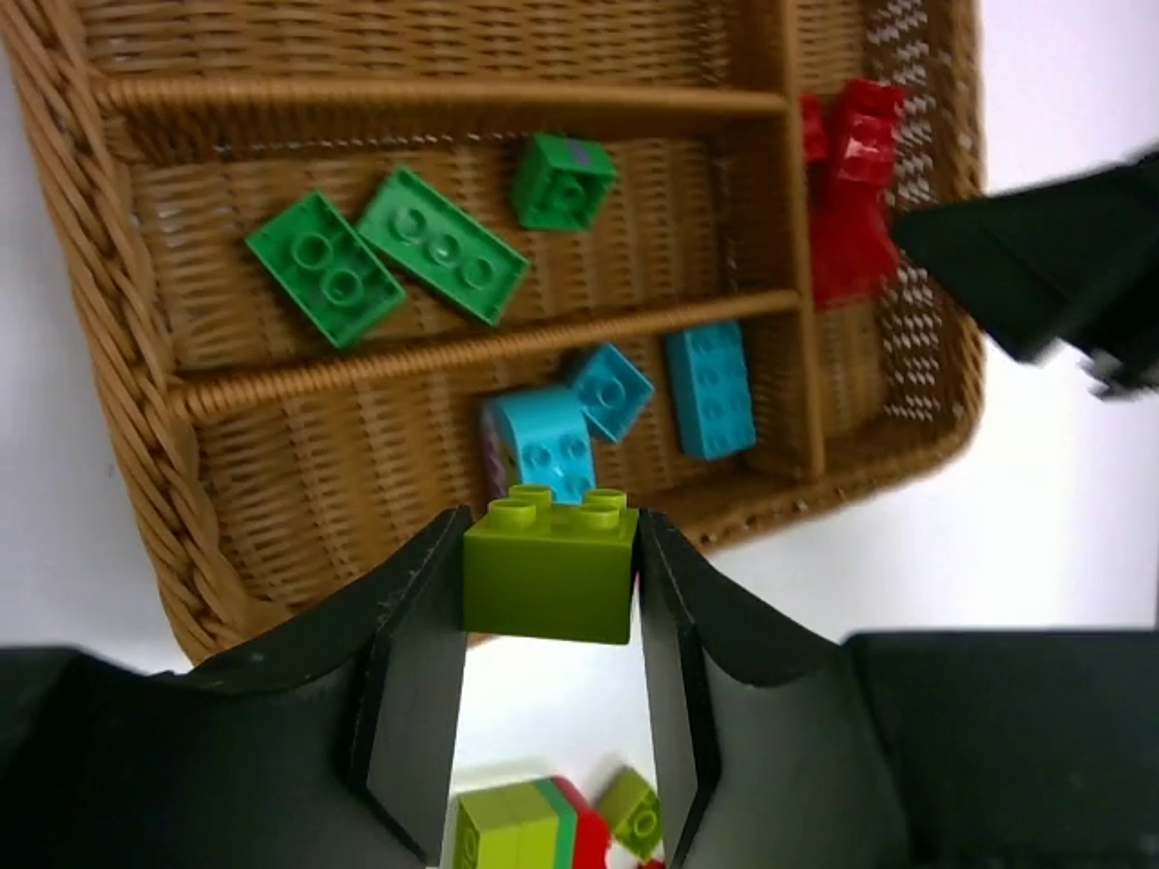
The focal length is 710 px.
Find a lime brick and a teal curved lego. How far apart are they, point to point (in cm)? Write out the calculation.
Lime brick: at (545, 562), depth ≈ 12.9 cm
Teal curved lego: at (540, 424), depth ≈ 28.1 cm
Gap in the image plane ≈ 2.9 cm
Depth gap = 28.1 − 12.9 = 15.2 cm
Distance = √(gap in the image plane² + depth gap²) = √(2.9² + 15.2²) = 15.5 cm
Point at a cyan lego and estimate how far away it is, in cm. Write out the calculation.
Location: (707, 353)
Edge pixels: (672, 397), (747, 385)
Size in the image = √((747 − 672)² + (397 − 385)²) = 76 px
Real size ≈ 3.8 cm
Distance = focal length × real size / size in the image = 710 × 3.8 / 76 = 35.5 cm
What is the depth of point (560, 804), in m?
0.336
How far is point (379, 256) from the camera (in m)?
0.272
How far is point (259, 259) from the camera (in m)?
0.248
